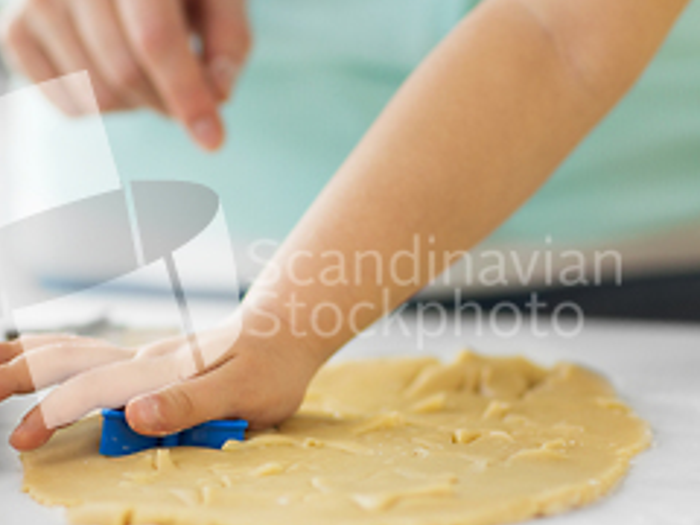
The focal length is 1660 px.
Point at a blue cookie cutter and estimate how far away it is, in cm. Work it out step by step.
Pixel: (185, 438)
Edges: (103, 436), (246, 430)
Apparent size = √((246 − 103)² + (436 − 430)²) = 143 px
Physical size ≈ 6.2 cm
Depth = focal length × physical size / apparent size = 1660 × 6.2 / 143 = 72.0 cm
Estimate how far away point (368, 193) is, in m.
0.802
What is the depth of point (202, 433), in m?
0.727
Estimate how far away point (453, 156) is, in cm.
80.9
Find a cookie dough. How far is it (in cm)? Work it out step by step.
Pixel: (368, 459)
Edges: (30, 494), (643, 424)
Apparent size = √((643 − 30)² + (494 − 424)²) = 617 px
Physical size ≈ 25.7 cm
Depth = focal length × physical size / apparent size = 1660 × 25.7 / 617 = 69.1 cm
